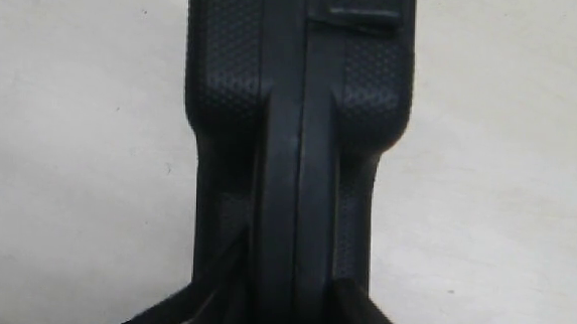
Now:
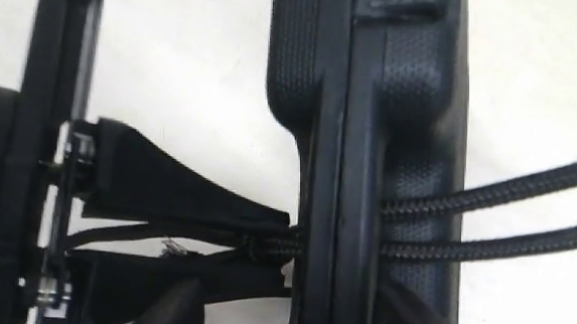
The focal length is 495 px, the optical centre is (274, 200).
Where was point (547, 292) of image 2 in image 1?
[377, 250]
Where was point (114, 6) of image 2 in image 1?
out of view
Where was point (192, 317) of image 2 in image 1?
on the gripper
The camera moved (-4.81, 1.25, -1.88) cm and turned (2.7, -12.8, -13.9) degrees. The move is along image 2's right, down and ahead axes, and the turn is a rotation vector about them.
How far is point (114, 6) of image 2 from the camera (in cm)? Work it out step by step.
Match in image 1: out of view, so can't triangulate
Depth ≈ 37.5 cm
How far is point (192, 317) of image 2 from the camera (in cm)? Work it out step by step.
Match in image 1: it moves with the camera, so can't triangulate
Depth ≈ 10.3 cm
